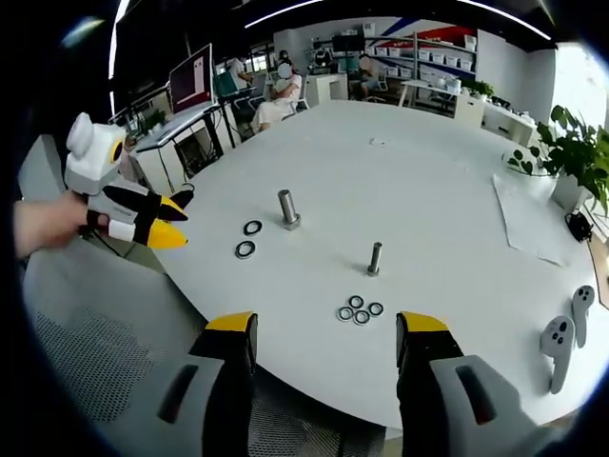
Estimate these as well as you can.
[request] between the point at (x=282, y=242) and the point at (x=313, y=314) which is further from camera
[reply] the point at (x=282, y=242)
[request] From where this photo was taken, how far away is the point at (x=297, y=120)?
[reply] 0.791 m
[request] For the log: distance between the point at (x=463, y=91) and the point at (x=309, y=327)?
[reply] 3.662 m
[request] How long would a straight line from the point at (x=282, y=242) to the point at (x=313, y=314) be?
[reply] 0.131 m
